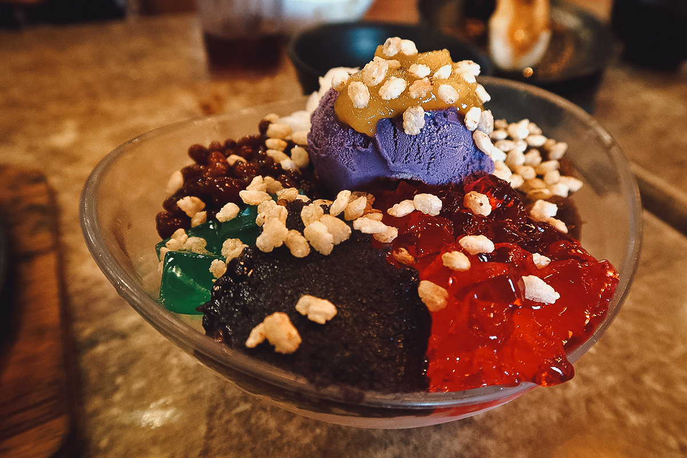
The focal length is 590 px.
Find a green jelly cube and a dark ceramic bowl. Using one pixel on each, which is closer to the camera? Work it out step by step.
Green jelly cube: at (185, 281), depth ≈ 17.2 cm
Dark ceramic bowl: at (364, 45), depth ≈ 34.3 cm
Comparison: 17.2 < 34.3
Closer: green jelly cube
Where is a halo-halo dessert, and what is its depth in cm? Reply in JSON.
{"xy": [390, 231], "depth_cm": 16.9}
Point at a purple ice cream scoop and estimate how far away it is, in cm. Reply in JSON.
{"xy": [393, 150], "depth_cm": 18.7}
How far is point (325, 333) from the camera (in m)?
0.15
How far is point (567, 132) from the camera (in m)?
0.24
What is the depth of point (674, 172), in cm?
31.6
